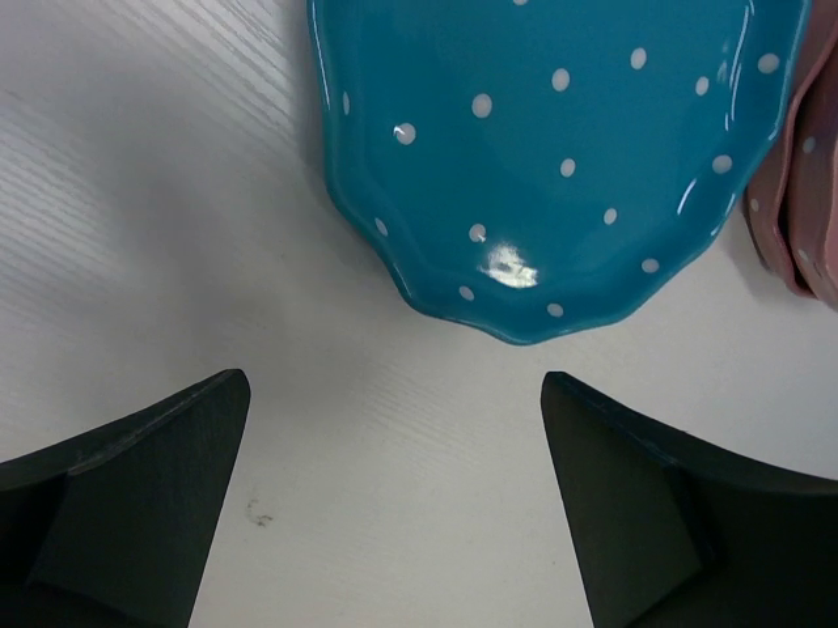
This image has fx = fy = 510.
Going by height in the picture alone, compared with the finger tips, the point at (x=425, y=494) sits lower.
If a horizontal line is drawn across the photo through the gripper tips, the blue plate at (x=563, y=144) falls above it.
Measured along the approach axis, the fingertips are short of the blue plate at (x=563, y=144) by 0.09 meters.
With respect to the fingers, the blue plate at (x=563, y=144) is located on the right.
